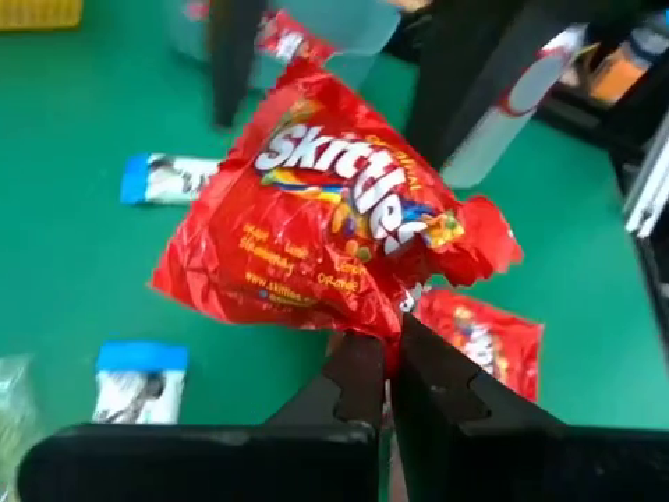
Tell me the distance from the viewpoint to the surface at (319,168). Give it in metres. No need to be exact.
about 0.10 metres
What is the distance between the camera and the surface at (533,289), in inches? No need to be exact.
about 11 inches
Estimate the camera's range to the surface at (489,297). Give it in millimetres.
about 268 millimetres
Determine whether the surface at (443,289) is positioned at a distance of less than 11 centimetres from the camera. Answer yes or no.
no
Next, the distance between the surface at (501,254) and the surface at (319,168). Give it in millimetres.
about 44 millimetres
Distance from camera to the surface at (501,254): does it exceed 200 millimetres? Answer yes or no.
no
